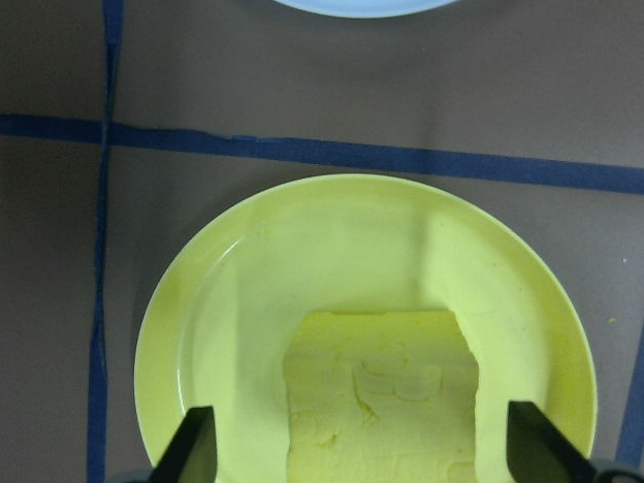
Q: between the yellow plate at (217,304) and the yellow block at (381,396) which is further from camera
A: The yellow plate.
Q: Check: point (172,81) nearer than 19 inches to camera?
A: Yes
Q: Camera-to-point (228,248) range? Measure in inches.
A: Maybe 8.5 inches.
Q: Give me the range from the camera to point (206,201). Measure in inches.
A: Roughly 8.6 inches.
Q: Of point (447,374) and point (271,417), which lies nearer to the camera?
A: Point (447,374), by the look of it.
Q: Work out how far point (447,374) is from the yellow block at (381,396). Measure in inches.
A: It comes to 1.0 inches.
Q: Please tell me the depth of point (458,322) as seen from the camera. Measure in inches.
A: Close to 8.2 inches.
